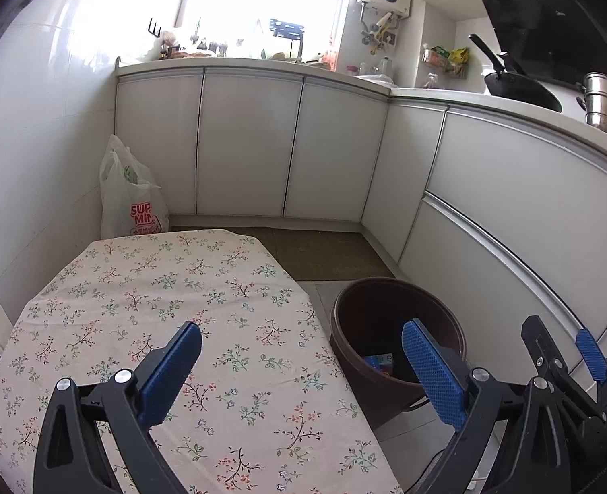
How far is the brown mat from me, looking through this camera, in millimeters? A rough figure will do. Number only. 1106
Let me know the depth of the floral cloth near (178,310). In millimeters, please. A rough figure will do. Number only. 369
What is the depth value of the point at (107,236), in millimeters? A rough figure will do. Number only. 743
